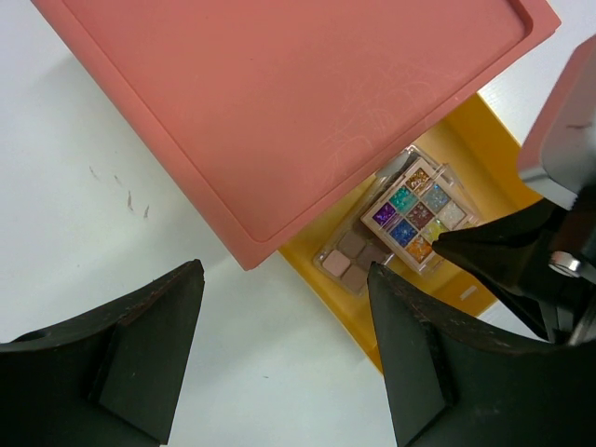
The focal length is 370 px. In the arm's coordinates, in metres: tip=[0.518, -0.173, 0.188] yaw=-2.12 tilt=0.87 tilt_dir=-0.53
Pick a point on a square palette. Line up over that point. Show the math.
Square palette: pixel (421, 209)
Spot straight below the gripper: (297, 244)
Offset right in the picture ≈ 0.102 m
Offset up in the picture ≈ 0.029 m
Picture right, in the arm's axes = (cos(yaw), sin(yaw)) = (cos(-2.12), sin(-2.12)) = (-0.522, -0.853)
Picture up, in the arm's axes = (-sin(yaw), cos(yaw)) = (0.853, -0.522)
Move = offset right × picture right + offset up × picture up = 0.102 × (-0.522, -0.853) + 0.029 × (0.853, -0.522) = (-0.029, -0.102) m
New position = tip + move = (0.518, -0.173) + (-0.029, -0.102) = (0.489, -0.275) m
Distance to move = √((-0.029)² + (-0.102)²) = 0.106 m
Already lined up (within 0.02 m)? 0.106 ≥ 0.02, so no
